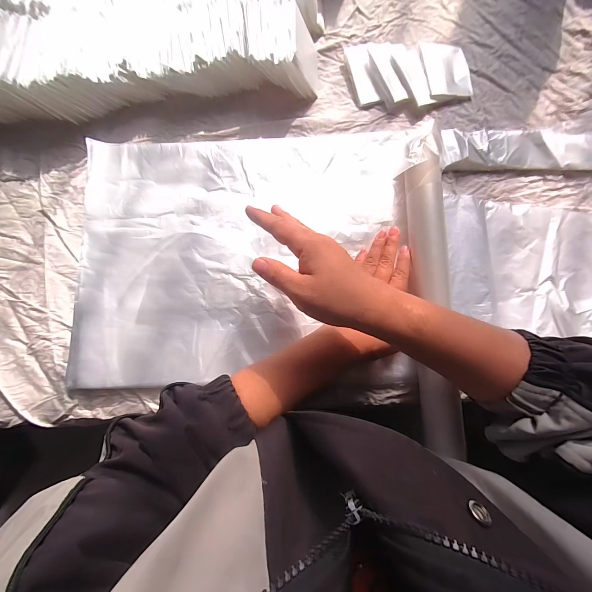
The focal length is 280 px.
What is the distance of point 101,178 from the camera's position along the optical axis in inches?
14.04

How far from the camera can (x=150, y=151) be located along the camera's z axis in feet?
1.198

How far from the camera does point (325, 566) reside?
0.400 feet

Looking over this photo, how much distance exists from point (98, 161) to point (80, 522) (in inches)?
15.24

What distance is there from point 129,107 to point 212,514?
19.14 inches

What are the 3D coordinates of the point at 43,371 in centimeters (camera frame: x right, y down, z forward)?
(-30.0, 8.9, 33.0)

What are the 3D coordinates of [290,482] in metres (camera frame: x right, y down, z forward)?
(-0.004, 0.135, 0.201)

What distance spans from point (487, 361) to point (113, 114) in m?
0.524

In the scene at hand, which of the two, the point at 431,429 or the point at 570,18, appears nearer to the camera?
the point at 431,429

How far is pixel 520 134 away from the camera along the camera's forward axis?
353mm

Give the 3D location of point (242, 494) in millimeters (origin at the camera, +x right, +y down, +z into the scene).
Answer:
(-35, 129, 181)

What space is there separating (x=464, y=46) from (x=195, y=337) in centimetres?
54.4

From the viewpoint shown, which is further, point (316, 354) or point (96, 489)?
point (316, 354)

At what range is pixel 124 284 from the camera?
34.1cm

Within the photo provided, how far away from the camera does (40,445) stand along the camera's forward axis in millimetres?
476

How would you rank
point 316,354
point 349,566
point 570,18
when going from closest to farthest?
point 349,566, point 316,354, point 570,18

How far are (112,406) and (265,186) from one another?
32.5 centimetres

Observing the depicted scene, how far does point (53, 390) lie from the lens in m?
0.330

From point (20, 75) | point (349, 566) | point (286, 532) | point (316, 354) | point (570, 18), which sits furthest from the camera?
point (570, 18)

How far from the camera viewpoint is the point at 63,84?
1.098 feet

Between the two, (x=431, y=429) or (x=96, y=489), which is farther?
(x=431, y=429)

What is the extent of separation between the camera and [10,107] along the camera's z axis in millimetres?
357

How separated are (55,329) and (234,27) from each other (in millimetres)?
429
